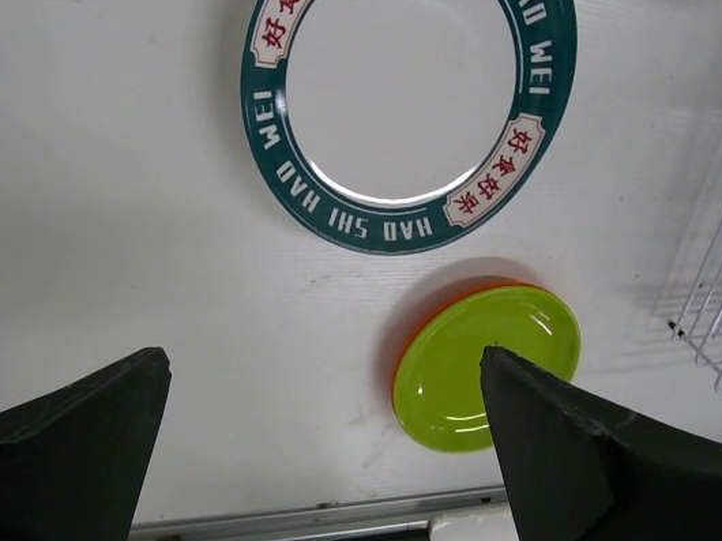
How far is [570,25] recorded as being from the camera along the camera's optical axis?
29.4 centimetres

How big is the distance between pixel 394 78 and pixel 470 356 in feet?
0.69

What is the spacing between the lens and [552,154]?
13.96 inches

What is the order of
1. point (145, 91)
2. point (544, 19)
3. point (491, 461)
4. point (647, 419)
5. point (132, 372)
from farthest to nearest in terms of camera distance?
point (491, 461) > point (544, 19) > point (145, 91) > point (132, 372) > point (647, 419)

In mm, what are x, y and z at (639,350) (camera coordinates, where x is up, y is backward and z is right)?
(-70, -463, 241)

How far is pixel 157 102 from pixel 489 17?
0.18 meters

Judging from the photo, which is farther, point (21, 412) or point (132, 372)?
point (132, 372)

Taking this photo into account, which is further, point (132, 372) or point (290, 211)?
point (290, 211)

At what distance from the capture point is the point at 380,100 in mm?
296

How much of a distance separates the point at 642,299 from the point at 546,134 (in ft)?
0.65

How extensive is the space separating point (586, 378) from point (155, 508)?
36.9 centimetres

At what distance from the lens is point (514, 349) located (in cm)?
41.0

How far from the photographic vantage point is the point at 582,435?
0.280 ft

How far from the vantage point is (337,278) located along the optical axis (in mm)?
349

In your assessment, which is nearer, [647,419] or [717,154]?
[647,419]

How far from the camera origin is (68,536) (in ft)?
0.30

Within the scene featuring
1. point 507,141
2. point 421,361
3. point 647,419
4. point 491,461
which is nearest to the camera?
point 647,419

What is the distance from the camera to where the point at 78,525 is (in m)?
0.10

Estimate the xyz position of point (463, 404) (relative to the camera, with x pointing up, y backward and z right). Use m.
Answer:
(-0.106, -0.420, 0.081)

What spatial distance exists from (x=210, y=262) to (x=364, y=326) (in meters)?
0.12

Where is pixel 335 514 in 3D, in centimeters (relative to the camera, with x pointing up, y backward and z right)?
(-21.1, -44.9, -2.2)

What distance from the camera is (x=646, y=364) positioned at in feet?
1.56

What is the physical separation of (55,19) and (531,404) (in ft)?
0.88
